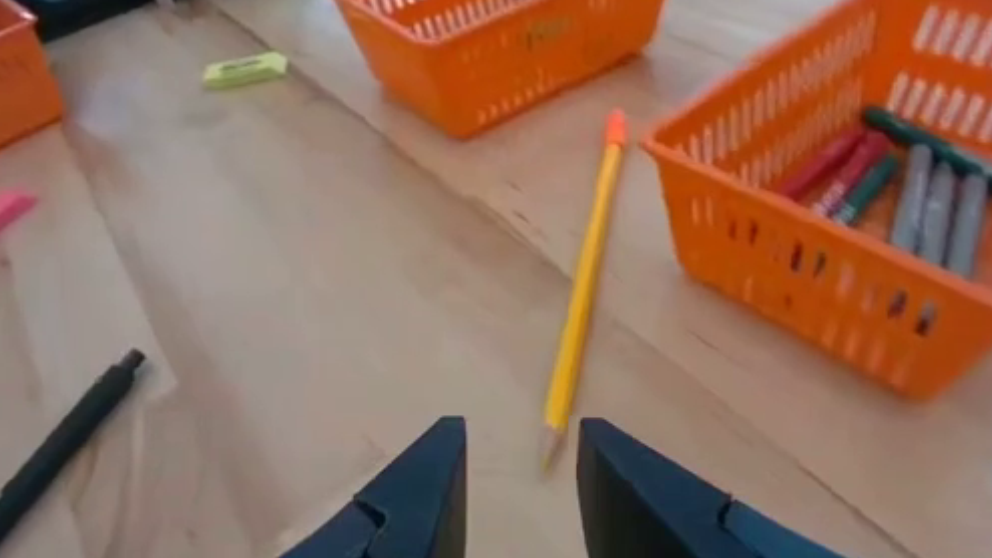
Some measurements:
<question>Which direction of camera yaw, left or right, would take the grey crayon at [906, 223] farther from the middle of the image?</question>
<answer>Left.</answer>
<question>Which way should the grey crayon slide to reach the farther side edge of the photo, left or right?</question>
<answer>Left.</answer>
